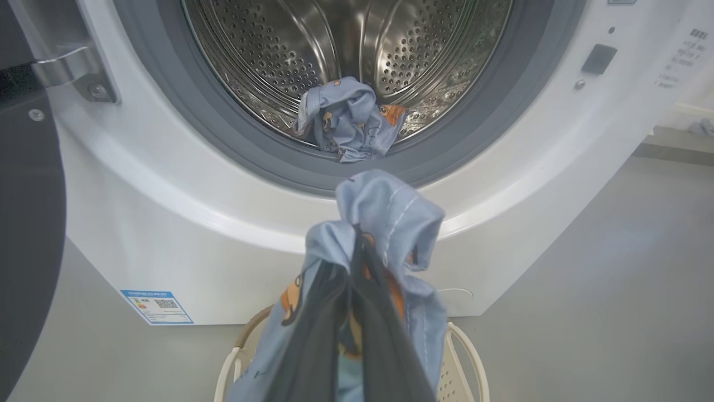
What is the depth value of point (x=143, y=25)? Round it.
Its depth is about 0.17 metres.
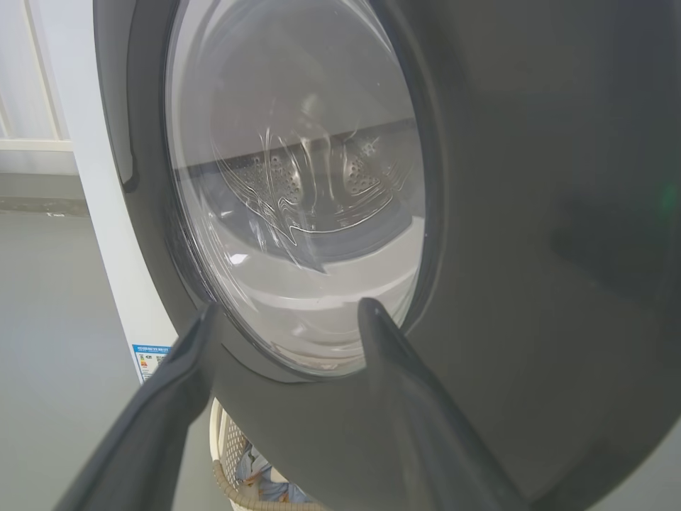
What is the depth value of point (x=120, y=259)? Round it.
Its depth is about 0.43 metres.
